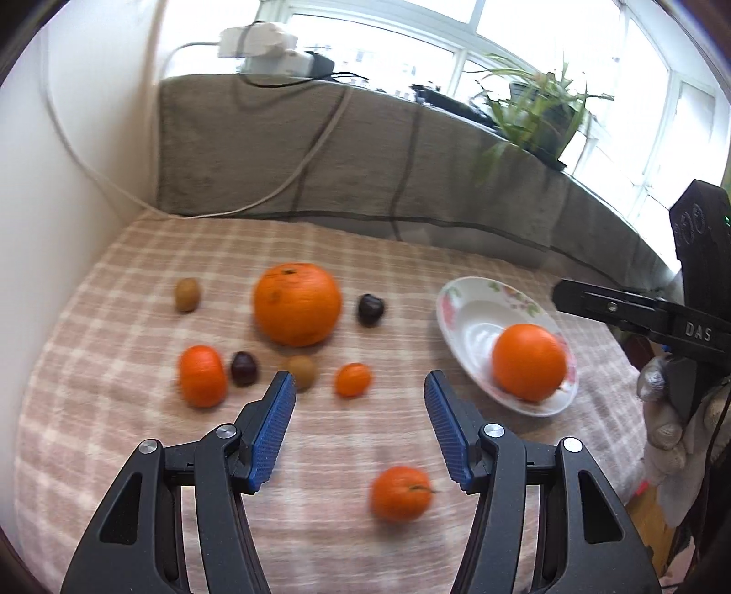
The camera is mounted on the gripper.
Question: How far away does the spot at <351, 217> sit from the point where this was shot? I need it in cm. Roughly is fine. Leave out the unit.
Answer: 39

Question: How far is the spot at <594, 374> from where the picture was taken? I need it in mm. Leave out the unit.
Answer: 277

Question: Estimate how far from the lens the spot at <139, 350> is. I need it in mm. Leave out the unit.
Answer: 174

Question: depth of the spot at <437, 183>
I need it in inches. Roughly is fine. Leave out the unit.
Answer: 14

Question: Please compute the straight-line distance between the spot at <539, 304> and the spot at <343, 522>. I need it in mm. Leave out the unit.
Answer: 403

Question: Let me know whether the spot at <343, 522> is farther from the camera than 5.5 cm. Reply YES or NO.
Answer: YES

